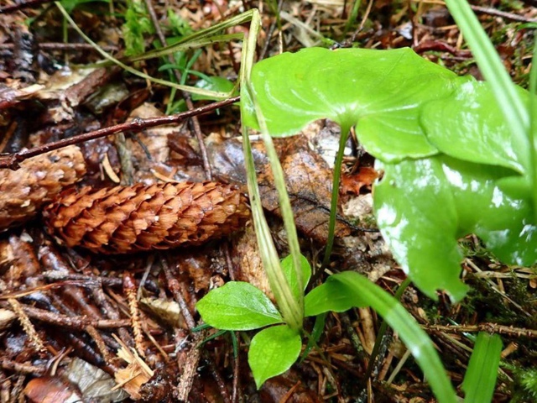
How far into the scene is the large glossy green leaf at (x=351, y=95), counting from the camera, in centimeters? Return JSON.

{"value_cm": 22.6}

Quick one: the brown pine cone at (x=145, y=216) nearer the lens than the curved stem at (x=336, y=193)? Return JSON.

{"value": false}

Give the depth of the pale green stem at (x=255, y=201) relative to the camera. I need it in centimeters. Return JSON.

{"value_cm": 22.8}

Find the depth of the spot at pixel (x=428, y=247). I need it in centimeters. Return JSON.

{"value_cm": 20.5}

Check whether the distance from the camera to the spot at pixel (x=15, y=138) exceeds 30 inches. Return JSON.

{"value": false}

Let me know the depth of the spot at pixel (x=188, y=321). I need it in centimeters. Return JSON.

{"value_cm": 28.2}

